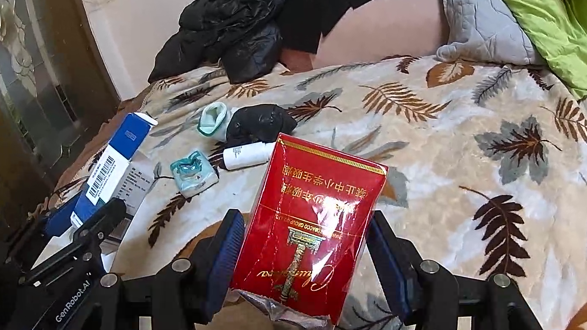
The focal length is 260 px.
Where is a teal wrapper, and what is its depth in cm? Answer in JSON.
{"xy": [192, 175], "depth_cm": 33.5}
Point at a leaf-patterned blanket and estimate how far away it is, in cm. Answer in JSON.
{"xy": [456, 160], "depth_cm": 27.9}
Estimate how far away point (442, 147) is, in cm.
30.5
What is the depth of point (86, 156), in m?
0.520
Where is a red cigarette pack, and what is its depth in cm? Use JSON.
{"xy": [312, 223], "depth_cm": 10.9}
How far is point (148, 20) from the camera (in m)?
0.889
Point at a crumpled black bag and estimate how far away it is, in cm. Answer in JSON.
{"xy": [261, 122], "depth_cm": 34.8}
